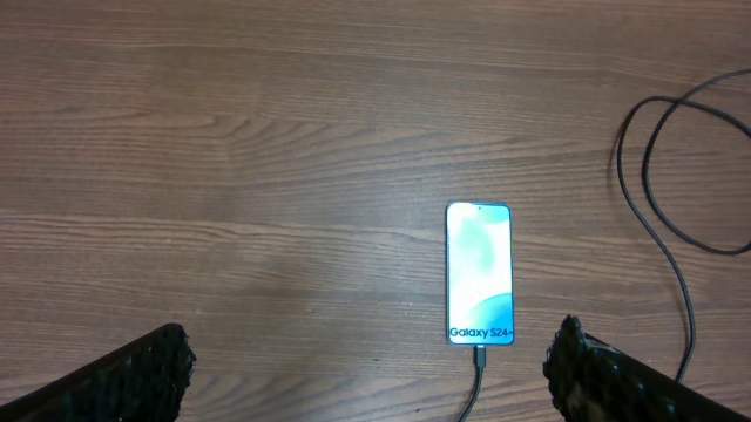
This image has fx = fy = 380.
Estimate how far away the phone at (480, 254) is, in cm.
42.6
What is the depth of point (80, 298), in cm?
39.8
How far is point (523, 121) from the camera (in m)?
0.476
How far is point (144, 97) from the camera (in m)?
0.440
